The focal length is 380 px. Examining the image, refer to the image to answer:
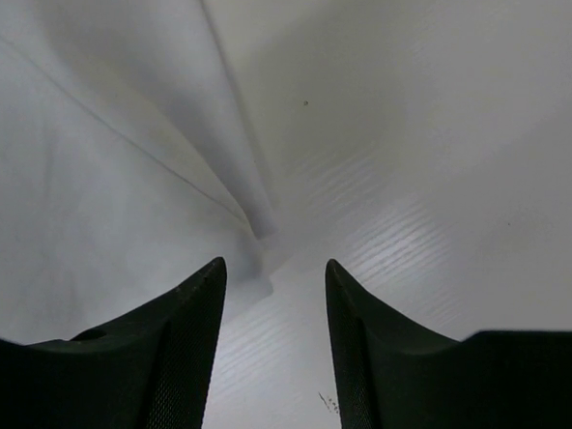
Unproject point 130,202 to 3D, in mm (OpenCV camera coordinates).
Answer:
(-72, -6, 175)

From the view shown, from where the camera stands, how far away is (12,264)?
0.168 meters

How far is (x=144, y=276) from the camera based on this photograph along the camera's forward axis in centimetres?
18.3

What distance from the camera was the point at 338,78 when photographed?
176mm

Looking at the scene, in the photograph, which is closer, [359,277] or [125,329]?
[125,329]

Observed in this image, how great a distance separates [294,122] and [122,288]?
0.372 ft

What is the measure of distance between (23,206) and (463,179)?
0.696 ft

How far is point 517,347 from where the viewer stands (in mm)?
33

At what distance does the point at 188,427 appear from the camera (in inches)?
3.91

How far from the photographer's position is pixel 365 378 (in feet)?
0.240

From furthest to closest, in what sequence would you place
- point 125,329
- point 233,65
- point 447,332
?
point 447,332, point 233,65, point 125,329

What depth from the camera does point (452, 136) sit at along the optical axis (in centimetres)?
19.2

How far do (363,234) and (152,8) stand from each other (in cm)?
14.2

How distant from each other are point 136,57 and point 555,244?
24.2cm

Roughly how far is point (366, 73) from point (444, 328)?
0.149m

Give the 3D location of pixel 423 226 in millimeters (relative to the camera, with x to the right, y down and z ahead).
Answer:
(74, 6, 202)

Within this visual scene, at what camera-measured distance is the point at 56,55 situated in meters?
0.156

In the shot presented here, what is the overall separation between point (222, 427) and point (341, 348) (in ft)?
0.477

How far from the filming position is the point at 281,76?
0.565 ft

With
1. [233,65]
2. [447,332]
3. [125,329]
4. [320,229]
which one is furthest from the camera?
[447,332]

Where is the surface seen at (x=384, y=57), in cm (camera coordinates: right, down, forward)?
(4.6, -7.3, 17.7)

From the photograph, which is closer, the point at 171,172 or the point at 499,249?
the point at 171,172

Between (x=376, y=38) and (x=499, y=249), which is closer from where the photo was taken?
(x=376, y=38)
